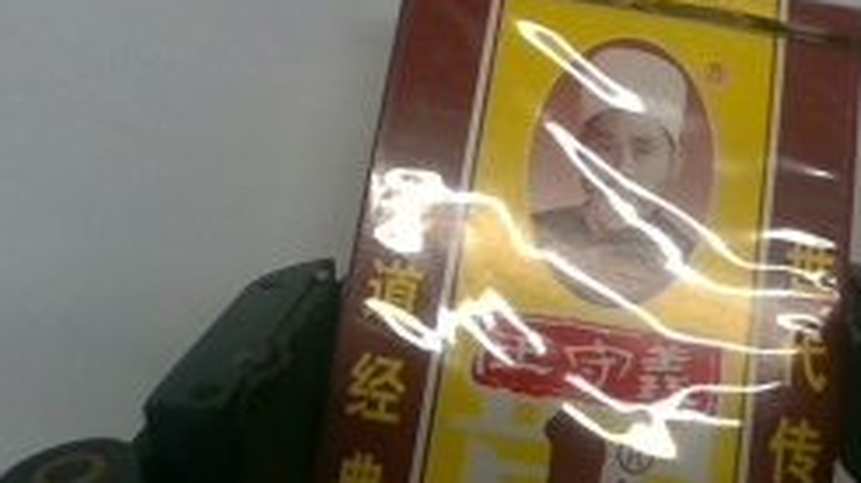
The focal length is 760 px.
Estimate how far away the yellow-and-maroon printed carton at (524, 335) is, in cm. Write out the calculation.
Real size ≈ 5.0 cm
Edges: (343, 306), (837, 386)
Apparent size = sqrt((837 - 343)^2 + (386 - 306)^2) = 500 px
Depth = focal length * real size / apparent size = 760 * 5.0 / 500 = 7.6 cm
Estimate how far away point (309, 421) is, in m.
0.075
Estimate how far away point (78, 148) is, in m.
0.111
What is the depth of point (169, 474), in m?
0.063
